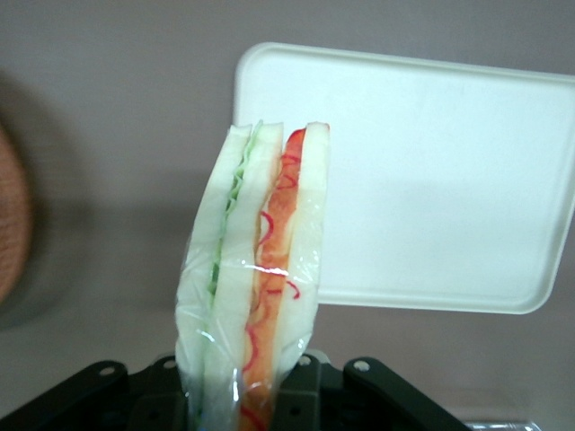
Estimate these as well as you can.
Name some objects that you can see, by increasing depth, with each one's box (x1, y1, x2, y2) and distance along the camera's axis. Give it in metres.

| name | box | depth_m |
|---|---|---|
| brown wicker basket | [0, 128, 32, 303] | 0.310 |
| white plastic tray | [234, 43, 575, 313] | 0.382 |

